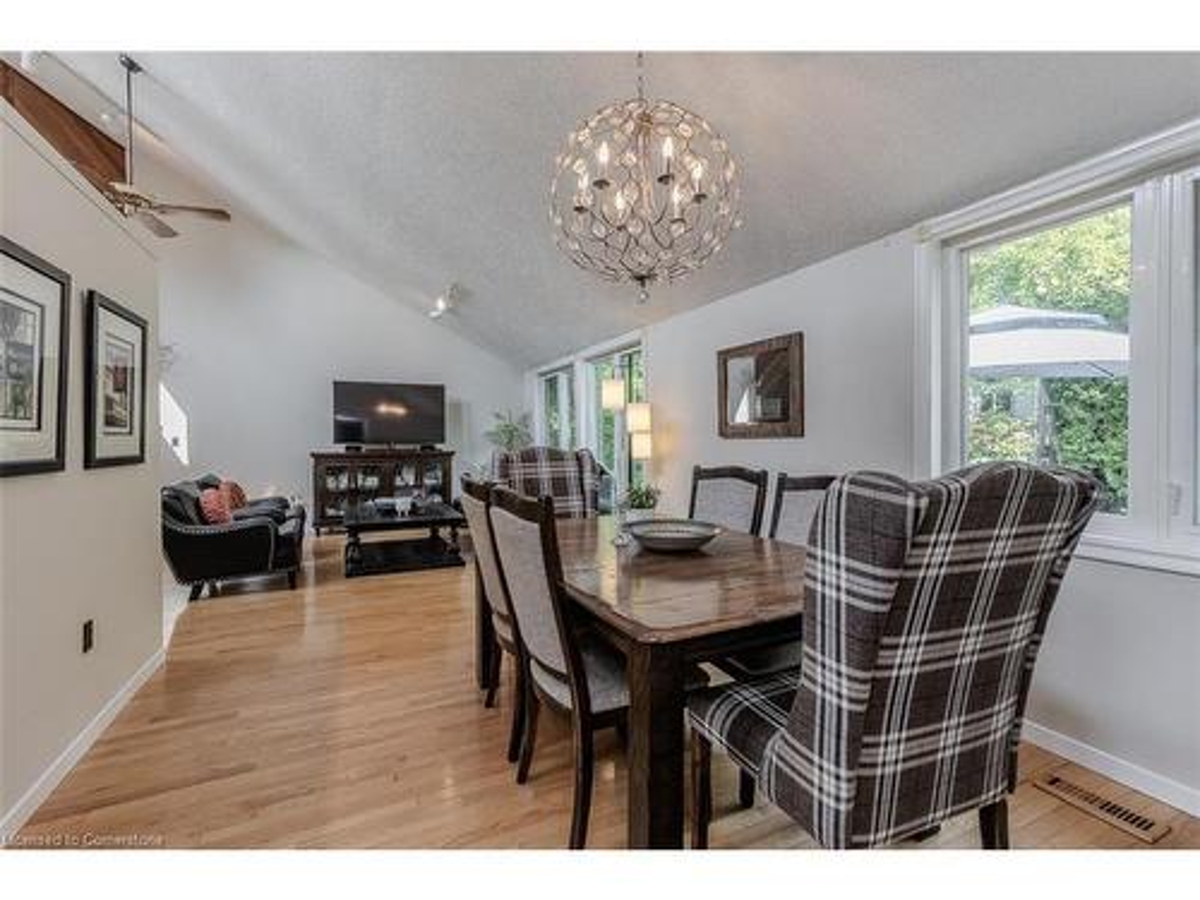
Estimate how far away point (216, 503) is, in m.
4.16
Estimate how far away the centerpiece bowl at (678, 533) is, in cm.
189.2
